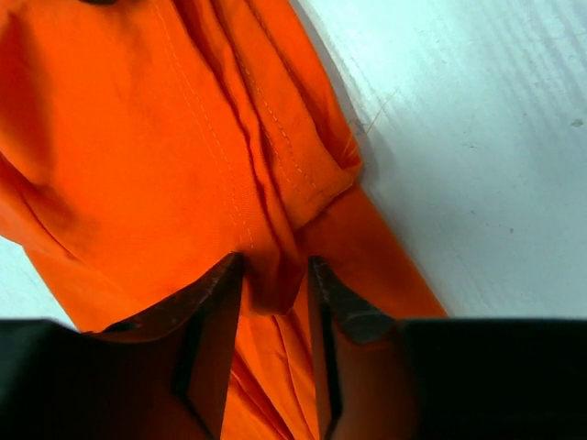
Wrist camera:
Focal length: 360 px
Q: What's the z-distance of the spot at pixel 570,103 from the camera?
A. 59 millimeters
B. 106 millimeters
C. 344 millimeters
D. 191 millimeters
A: B
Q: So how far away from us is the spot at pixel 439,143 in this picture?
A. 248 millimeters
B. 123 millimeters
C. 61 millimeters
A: B
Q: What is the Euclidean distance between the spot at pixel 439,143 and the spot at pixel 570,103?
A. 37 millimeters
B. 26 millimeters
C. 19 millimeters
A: A
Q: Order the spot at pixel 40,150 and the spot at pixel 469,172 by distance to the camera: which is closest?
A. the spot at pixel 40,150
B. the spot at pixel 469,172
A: B
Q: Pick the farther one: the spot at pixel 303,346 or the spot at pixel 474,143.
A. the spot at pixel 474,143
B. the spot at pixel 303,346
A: B
